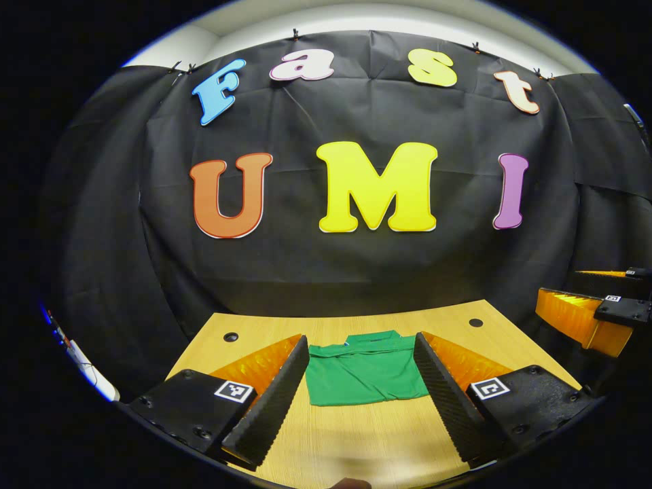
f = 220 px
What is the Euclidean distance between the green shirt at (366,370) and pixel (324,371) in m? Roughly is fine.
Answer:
0.10
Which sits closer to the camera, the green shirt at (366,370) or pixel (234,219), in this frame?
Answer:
green shirt at (366,370)
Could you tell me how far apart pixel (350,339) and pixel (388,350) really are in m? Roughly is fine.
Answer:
0.12
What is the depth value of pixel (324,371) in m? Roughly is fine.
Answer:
0.47
